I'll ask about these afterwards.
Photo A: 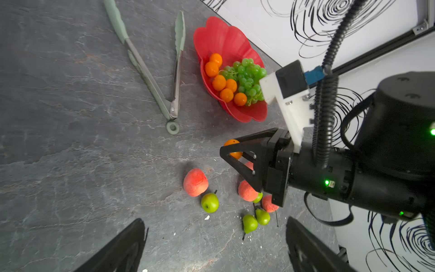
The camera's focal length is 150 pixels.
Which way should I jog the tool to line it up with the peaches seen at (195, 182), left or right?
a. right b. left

b

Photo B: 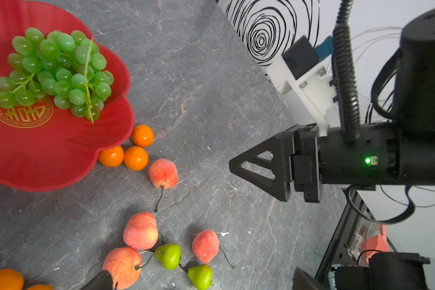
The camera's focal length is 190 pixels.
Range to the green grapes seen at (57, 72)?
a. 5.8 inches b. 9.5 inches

b

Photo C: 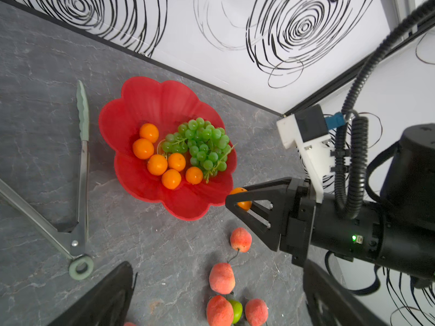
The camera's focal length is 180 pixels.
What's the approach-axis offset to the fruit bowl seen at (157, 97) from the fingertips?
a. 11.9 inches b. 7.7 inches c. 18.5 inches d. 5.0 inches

a

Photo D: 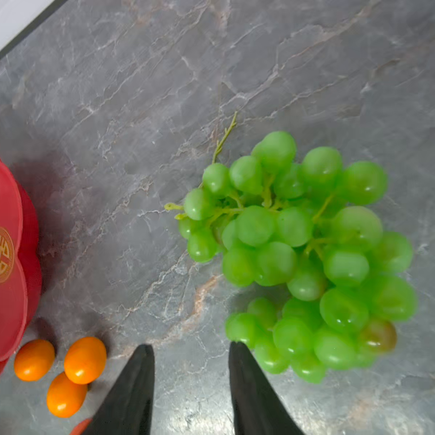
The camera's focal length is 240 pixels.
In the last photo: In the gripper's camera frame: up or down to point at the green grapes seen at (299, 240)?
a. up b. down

a

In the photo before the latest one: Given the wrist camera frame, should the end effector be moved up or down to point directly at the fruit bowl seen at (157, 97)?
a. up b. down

a

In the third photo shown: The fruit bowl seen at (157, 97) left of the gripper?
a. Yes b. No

a

